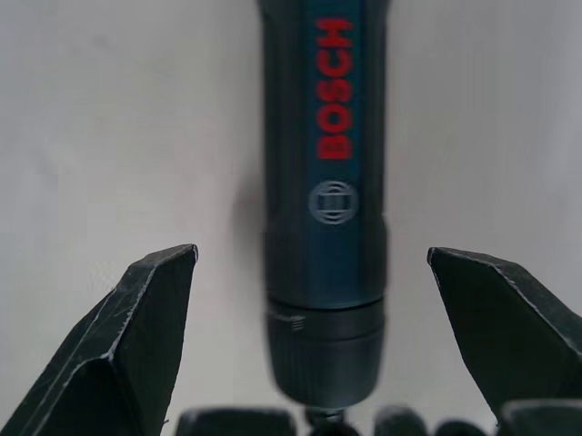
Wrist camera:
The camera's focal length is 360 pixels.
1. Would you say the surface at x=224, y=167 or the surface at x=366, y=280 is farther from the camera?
surface at x=224, y=167
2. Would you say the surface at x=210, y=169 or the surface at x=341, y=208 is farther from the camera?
surface at x=210, y=169
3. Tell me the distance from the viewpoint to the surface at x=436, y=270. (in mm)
99
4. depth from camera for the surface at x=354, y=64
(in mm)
84
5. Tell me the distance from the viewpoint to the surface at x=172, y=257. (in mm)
83
